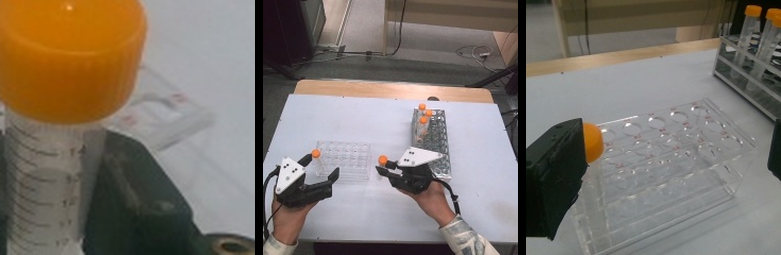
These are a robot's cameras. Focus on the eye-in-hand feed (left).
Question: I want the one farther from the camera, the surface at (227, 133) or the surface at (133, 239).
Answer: I'd go with the surface at (227, 133).

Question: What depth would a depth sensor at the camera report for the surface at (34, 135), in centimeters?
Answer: I'd say 6.9 centimetres.

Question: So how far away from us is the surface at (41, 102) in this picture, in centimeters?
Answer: That's 6.2 centimetres.

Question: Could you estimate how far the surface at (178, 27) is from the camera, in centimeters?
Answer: The depth is 37.9 centimetres.

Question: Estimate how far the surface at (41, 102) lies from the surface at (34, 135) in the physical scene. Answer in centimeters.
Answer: It's about 0.9 centimetres.

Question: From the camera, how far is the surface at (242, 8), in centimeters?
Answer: Roughly 40.4 centimetres from the viewpoint.

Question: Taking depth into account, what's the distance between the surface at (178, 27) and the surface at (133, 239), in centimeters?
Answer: Roughly 31.7 centimetres.

